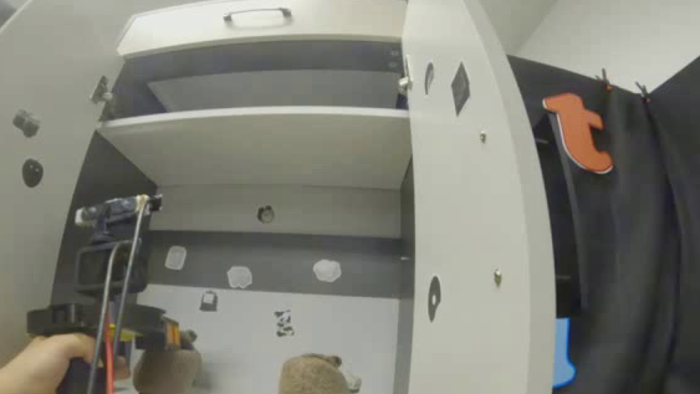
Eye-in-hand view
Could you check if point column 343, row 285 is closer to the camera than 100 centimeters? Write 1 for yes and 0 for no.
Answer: 1
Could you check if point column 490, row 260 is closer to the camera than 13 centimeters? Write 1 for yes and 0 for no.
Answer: 0
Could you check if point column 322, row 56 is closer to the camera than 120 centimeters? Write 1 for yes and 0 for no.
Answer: 1
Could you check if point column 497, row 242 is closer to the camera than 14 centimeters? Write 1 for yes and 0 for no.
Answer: 0
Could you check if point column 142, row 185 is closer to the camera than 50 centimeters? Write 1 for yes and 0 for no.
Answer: 0
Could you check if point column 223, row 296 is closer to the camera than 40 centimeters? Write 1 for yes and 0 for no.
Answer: 0
